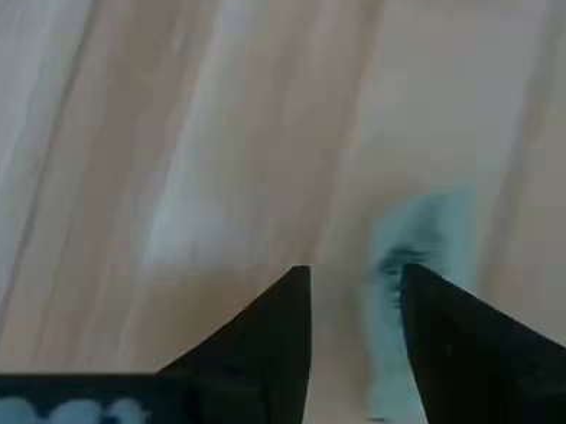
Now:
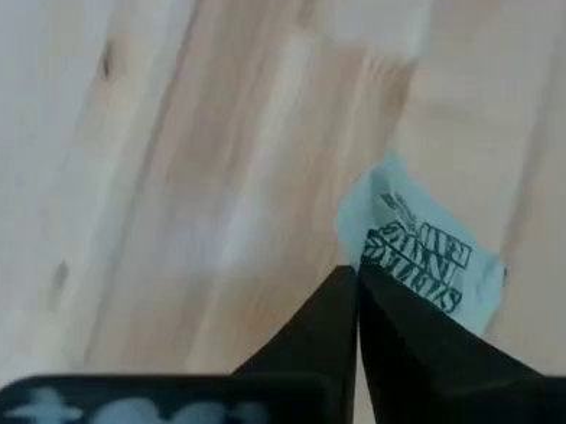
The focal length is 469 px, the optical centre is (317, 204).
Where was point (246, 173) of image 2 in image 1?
[198, 67]
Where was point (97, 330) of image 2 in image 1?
[20, 258]
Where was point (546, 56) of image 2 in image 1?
out of view
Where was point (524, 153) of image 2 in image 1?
[532, 39]
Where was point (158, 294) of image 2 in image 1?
[93, 213]
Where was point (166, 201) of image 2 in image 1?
[103, 102]
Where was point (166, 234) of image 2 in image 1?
[103, 141]
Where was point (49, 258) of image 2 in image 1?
out of view
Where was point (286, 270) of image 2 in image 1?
[248, 181]
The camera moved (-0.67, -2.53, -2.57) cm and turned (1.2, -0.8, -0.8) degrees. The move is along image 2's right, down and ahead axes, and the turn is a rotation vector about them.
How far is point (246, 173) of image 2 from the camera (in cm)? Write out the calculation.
In image 1: (198, 67)
Lens distortion: small
With the camera's turn undone = (198, 67) rotated by (-1.2, 0.8, 0.8) degrees = (207, 76)
Disparity in y = 76 - 173 = -97 px
Pixels from centre = 76 - 204 = -128 px
Depth = (focal length * move down - pixels from centre * move ahead) / disparity = (469 * (-2.53) - (-128) * (-2.57)) / (-97) = (-1186.57 - 328.96) / (-97) = -1515.53 / (-97) = 15.6 cm
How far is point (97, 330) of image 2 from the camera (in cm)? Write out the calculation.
In image 1: (20, 258)
Lens distortion: small
With the camera's turn undone = (20, 258) rotated by (-1.2, 0.8, 0.8) degrees = (28, 263)
Disparity in x = 28 - 97 = -69 px
Pixels from centre = 28 - 317 = -289 px
Depth = (focal length * move right - pixels from centre * move ahead) / disparity = (469 * (-0.67) - (-289) * (-2.57)) / (-69) = (-314.23 - 742.73) / (-69) = -1056.96 / (-69) = 15.3 cm
